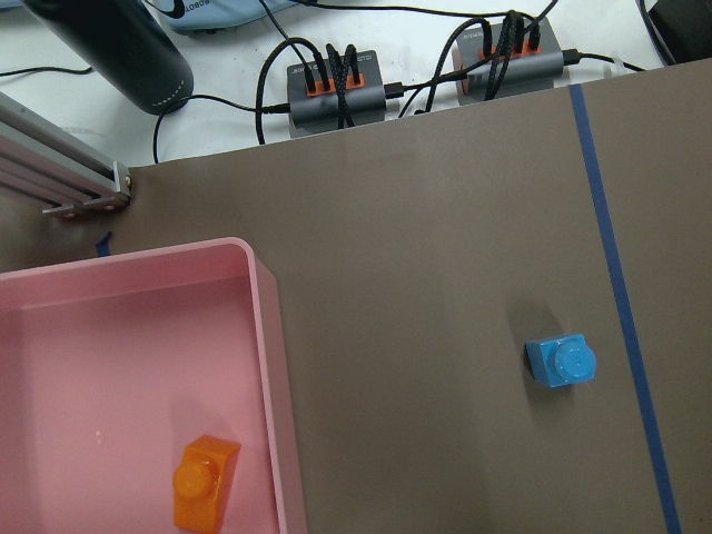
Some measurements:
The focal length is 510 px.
Prompt: What's the distance from my viewpoint to the point at column 70, row 376 in cm?
Response: The depth at the point at column 70, row 376 is 41.3 centimetres.

Prompt: What is the distance between the point at column 5, row 512 and the point at column 500, row 245, measured point to point in cm?
Response: The distance from the point at column 5, row 512 to the point at column 500, row 245 is 44.4 centimetres.

Prompt: depth of the point at column 500, row 245
Measure in cm.
Response: Seen from the camera, the point at column 500, row 245 lies at a depth of 40.6 centimetres.

Prompt: Depth reading at the point at column 171, row 207 in cm?
Response: The z-distance from the camera to the point at column 171, row 207 is 42.5 centimetres.

Prompt: depth of the point at column 5, row 512
Measure in cm.
Response: Looking through the camera, the point at column 5, row 512 is about 40.3 centimetres away.

